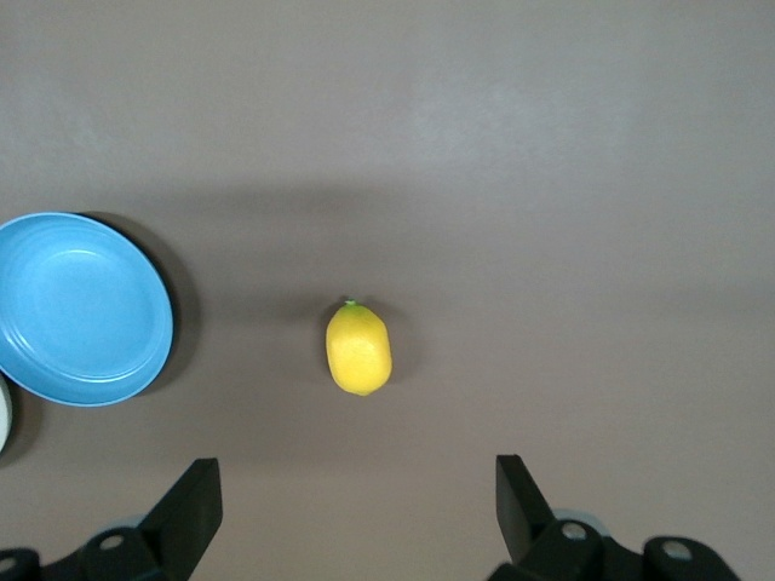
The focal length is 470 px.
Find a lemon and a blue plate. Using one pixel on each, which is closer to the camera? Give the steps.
Lemon: pixel (356, 333), depth ≈ 42.0 cm
Blue plate: pixel (85, 301), depth ≈ 46.7 cm
Compare the depths: 42.0 < 46.7
Closer: lemon
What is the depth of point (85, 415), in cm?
51.3
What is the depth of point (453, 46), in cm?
40.6
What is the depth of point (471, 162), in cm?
43.2
